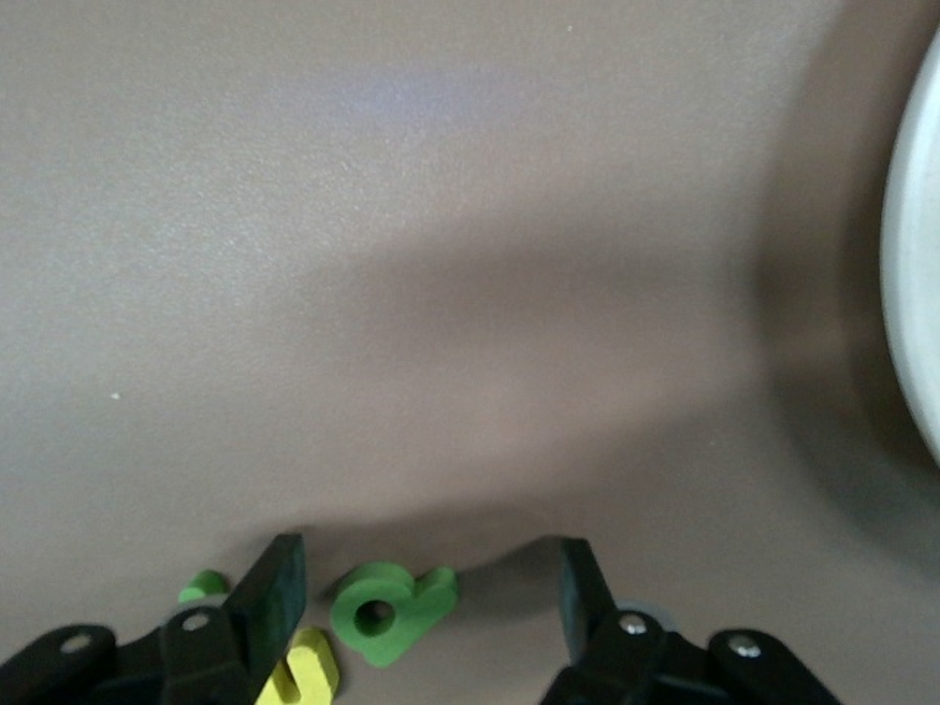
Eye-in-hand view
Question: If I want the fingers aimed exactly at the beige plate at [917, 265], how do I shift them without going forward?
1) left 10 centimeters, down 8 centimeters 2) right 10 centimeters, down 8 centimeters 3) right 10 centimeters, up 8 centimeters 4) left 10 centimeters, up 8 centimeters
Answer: 3

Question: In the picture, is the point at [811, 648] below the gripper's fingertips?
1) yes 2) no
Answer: 1

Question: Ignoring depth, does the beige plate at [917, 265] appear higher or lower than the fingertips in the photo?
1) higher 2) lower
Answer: 1

